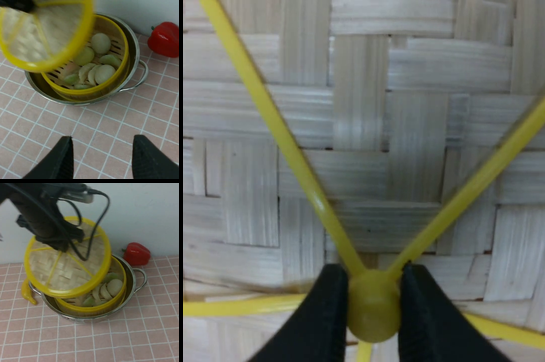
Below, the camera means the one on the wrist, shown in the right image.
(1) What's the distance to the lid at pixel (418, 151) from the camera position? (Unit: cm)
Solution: About 12.3 cm from the camera.
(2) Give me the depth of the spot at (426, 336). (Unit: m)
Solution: Its depth is about 0.083 m.
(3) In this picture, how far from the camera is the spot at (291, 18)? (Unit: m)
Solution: 0.116 m, roughly.
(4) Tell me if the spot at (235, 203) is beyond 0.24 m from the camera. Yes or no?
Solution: No.
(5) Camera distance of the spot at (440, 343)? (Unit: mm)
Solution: Around 79 mm.
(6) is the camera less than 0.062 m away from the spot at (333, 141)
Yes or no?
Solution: No.
